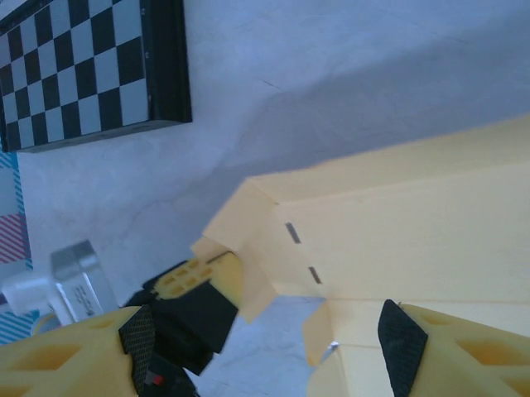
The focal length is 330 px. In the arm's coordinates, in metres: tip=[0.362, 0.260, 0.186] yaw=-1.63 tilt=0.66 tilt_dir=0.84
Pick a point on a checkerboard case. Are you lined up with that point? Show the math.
Checkerboard case: at (94, 69)
Spot straight below the gripper: (382, 236)
Gap right in the picture: about -0.293 m
Gap up in the picture: about 0.162 m
Picture right, in the arm's axes = (cos(yaw), sin(yaw)) = (cos(-1.63), sin(-1.63)) = (-0.059, -0.998)
Picture up, in the arm's axes = (-sin(yaw), cos(yaw)) = (0.998, -0.059)
Move = gap right * picture right + gap up * picture up = -0.293 * (-0.059, -0.998) + 0.162 * (0.998, -0.059) = (0.179, 0.283) m
Target = tip + move = (0.362, 0.260) + (0.179, 0.283) = (0.541, 0.543) m
Distance to move = sqrt(0.179^2 + 0.283^2) = 0.335 m
Lined up (within 0.02 m)? 0.335 >= 0.02, so no
